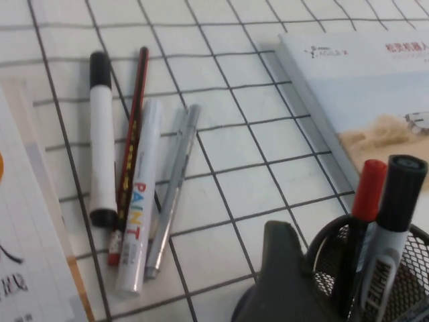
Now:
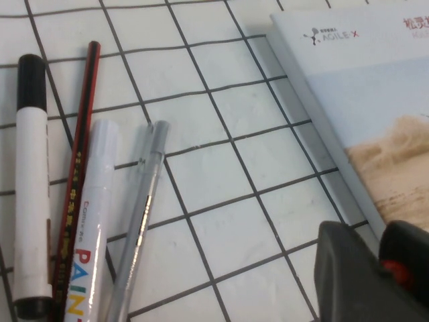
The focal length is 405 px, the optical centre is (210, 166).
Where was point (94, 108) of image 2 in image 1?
[144, 92]
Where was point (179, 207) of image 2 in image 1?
[207, 167]
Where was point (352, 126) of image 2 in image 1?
[342, 118]
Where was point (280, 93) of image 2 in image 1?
[286, 94]
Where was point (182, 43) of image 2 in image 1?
[210, 53]
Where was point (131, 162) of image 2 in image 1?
[172, 132]
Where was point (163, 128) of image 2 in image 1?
[196, 109]
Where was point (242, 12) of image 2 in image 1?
[256, 34]
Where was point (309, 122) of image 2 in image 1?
[308, 116]
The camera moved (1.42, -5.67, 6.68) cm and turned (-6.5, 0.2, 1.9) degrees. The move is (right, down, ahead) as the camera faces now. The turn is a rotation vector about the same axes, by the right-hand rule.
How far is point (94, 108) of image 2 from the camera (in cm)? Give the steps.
In image 1: (144, 92)
Lens distortion: small
Corrected for the turn = (144, 92) rotated by (6.5, -0.2, -1.9) degrees = (137, 46)
Shift in y = 46 - 108 = -62 px
Pixels from centre = 46 - 166 = -120 px
Depth = (focal length * move down - pixels from centre * move ahead) / shift = (405 * (-5.67) - (-120) * 6.68) / (-62) = (-2296.35 - (-801.6)) / (-62) = -1494.75 / (-62) = 24.1 cm
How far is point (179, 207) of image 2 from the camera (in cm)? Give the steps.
In image 1: (207, 167)
Lens distortion: small
Corrected for the turn = (207, 167) rotated by (6.5, -0.2, -1.9) degrees = (205, 121)
Shift in y = 121 - 207 = -86 px
Pixels from centre = 121 - 166 = -45 px
Depth = (focal length * move down - pixels from centre * move ahead) / shift = (405 * (-5.67) - (-45) * 6.68) / (-86) = (-2296.35 - (-300.6)) / (-86) = -1995.75 / (-86) = 23.2 cm
